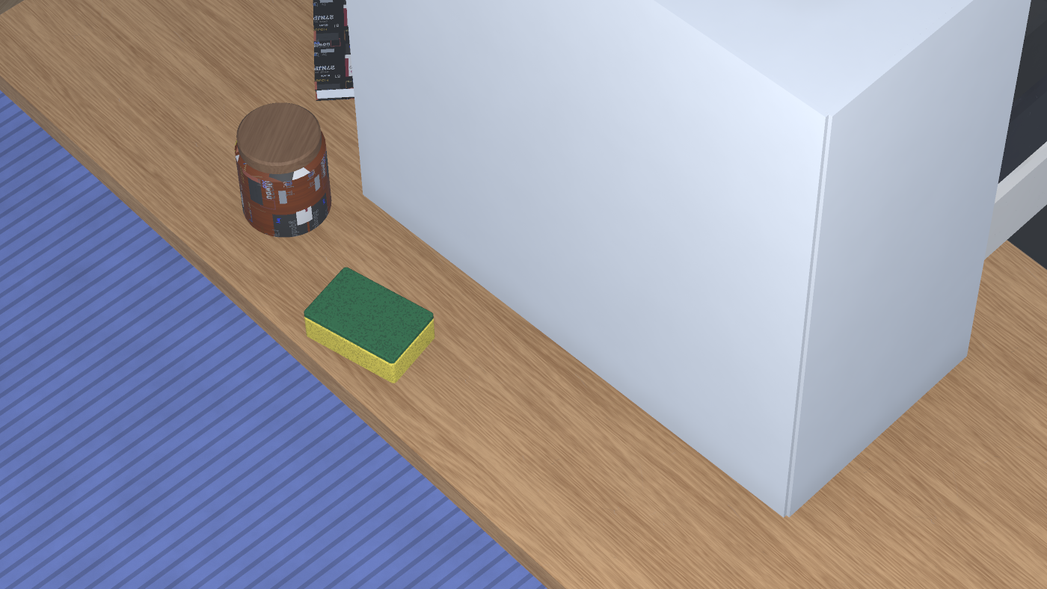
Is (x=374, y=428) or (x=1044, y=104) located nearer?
(x=1044, y=104)

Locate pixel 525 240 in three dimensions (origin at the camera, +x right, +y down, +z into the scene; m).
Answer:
(0.002, -0.046, 2.463)

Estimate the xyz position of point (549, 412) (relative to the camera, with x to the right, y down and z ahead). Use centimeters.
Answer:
(2.2, 10.2, 248.9)

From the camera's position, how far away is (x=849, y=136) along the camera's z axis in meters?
2.064

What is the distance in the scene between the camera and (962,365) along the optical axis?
251.5cm

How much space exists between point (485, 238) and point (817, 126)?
540 millimetres

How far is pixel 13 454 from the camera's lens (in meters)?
3.262

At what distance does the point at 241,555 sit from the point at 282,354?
27.8 centimetres

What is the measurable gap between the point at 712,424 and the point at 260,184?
1.519ft

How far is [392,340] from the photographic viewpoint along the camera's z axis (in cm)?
249.5

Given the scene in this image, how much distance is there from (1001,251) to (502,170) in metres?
0.484

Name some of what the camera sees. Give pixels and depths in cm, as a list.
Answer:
- jar (283, 170): 253.8 cm

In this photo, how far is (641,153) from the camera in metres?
2.236

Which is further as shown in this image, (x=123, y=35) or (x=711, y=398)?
(x=123, y=35)

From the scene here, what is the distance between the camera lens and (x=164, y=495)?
10.576ft

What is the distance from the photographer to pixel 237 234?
2.617m

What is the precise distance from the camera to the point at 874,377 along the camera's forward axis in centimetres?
238.0

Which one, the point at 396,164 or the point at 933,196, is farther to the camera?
the point at 396,164
